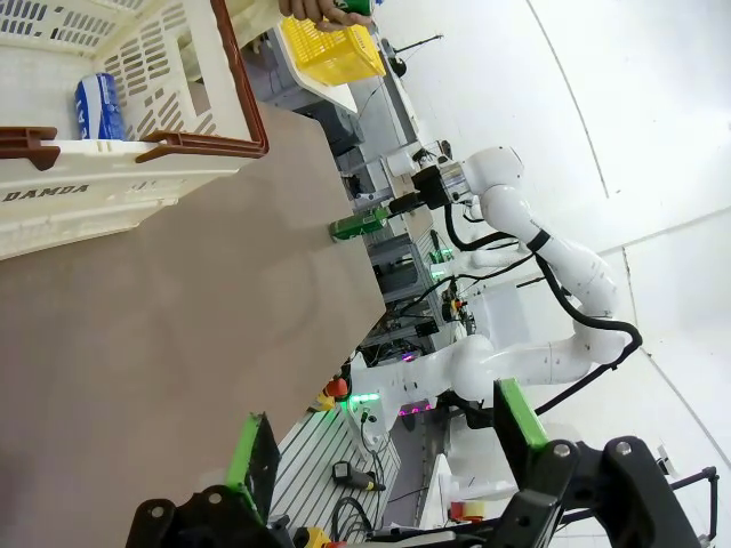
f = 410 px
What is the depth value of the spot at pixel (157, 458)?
0.37 metres
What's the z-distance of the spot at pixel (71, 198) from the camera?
0.23 metres
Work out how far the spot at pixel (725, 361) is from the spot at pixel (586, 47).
3.79 metres
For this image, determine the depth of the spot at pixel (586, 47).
3.54 metres
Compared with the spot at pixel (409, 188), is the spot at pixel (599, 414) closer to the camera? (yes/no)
No
